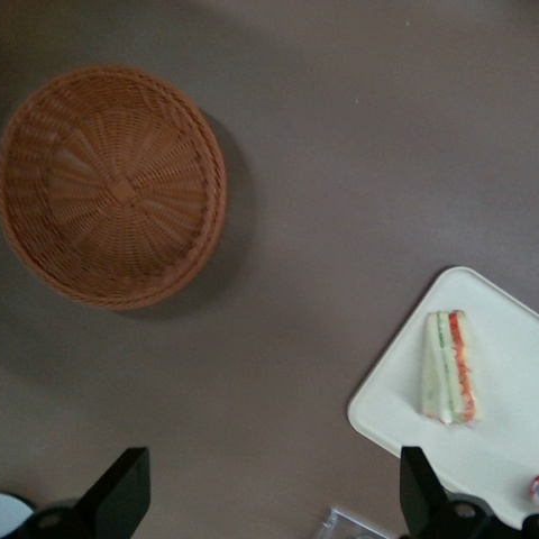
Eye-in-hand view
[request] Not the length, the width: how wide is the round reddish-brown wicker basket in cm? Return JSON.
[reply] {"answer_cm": 29.1}
